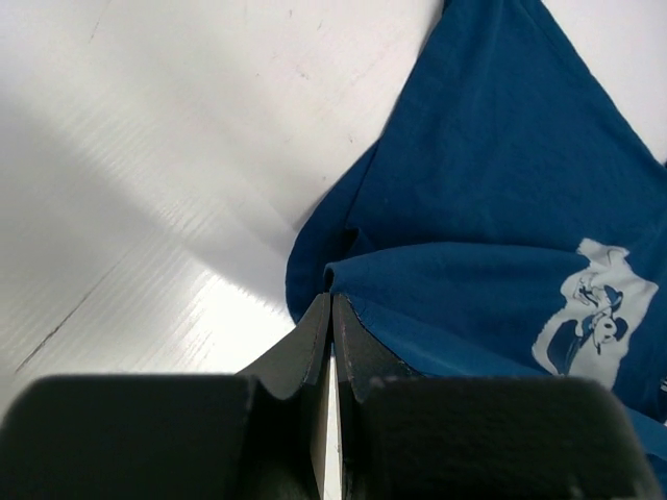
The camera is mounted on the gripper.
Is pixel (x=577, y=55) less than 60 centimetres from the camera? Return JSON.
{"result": true}
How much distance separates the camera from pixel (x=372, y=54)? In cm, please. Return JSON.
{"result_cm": 27.3}
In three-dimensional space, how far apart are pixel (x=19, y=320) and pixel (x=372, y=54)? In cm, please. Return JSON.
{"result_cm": 25.4}
